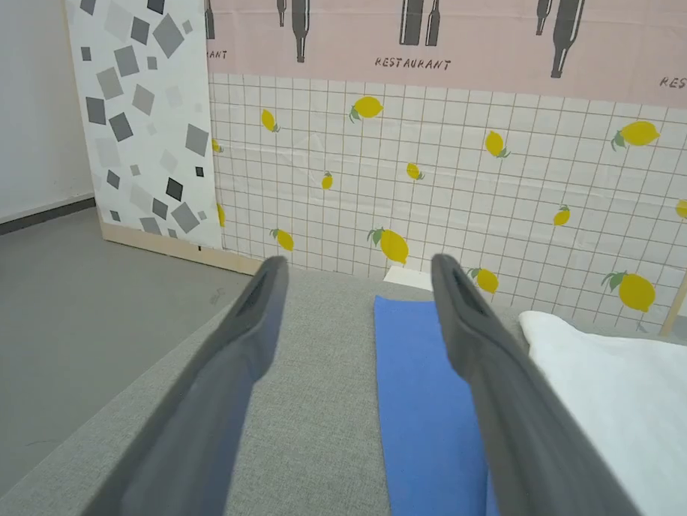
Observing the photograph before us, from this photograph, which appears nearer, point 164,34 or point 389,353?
point 389,353

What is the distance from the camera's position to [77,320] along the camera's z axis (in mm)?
1058

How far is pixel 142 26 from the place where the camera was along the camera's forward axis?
1024 millimetres

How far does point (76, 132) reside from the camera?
5.279 feet

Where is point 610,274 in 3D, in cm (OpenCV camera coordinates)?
(64.4, 3.9, 88.1)

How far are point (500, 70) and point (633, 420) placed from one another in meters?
0.747

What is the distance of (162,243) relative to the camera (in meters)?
1.366

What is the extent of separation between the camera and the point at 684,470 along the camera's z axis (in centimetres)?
26.2

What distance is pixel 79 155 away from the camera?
1.651 m

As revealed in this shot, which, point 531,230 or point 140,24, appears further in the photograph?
point 140,24

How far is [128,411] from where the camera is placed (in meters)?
0.307

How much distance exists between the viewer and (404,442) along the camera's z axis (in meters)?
0.286

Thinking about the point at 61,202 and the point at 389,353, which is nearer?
the point at 389,353

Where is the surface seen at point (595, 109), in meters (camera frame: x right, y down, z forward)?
(0.540, -0.319, 0.765)

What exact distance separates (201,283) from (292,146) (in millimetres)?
560

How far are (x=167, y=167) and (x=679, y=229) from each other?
1413 mm

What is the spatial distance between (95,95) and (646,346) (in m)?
1.544

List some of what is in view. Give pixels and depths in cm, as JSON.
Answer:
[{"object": "straight sleeve", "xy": [421, 404], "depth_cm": 32.0}, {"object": "patterned screen", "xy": [466, 134], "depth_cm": 86.9}]
